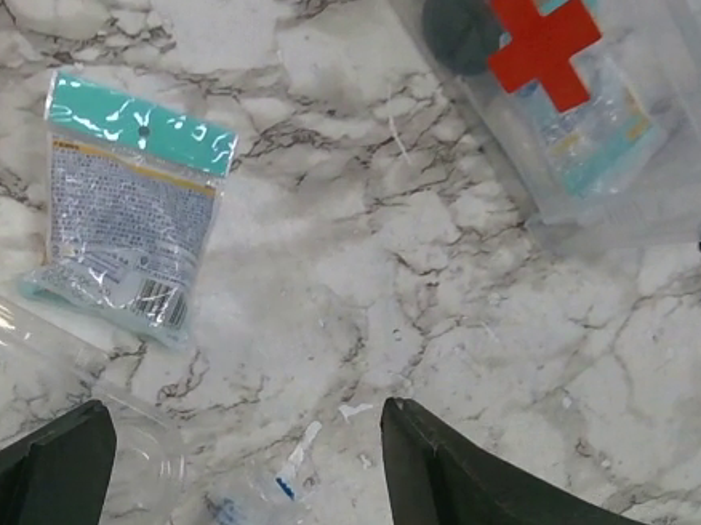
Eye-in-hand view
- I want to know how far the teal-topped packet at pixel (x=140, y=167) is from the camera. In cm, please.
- 25.1cm
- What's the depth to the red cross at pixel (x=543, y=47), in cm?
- 25.4cm
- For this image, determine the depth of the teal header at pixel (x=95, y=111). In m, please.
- 0.244m
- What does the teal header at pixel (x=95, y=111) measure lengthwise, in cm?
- 7.8cm
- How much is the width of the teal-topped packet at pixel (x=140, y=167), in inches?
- 2.6in
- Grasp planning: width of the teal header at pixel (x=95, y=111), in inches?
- 0.8in
